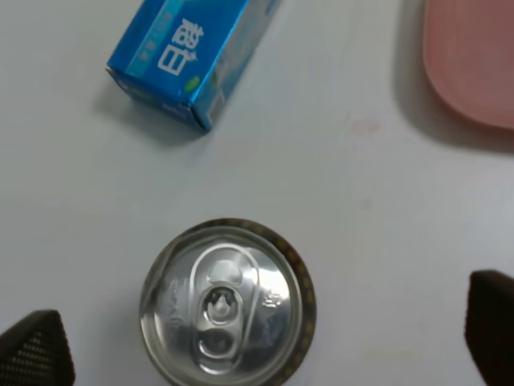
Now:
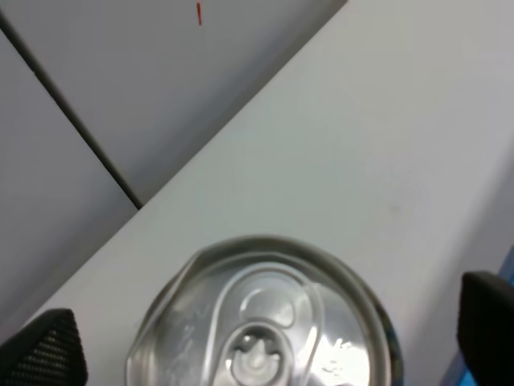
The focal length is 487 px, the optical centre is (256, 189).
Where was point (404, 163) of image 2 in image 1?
out of view
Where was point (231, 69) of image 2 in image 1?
out of view
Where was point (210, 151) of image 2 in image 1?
out of view
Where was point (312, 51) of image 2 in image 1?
out of view
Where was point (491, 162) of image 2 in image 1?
out of view
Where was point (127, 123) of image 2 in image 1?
out of view
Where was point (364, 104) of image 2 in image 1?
out of view
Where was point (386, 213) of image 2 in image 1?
out of view
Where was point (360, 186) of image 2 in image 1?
out of view
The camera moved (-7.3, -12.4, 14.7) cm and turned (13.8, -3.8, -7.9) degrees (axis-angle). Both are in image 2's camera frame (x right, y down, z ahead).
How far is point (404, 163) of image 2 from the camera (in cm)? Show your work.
Same point in image 1: out of view, so can't triangulate
Depth by eye ≈ 25.3 cm
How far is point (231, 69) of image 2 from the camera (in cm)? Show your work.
Same point in image 1: out of view, so can't triangulate
Depth by eye ≈ 31.1 cm
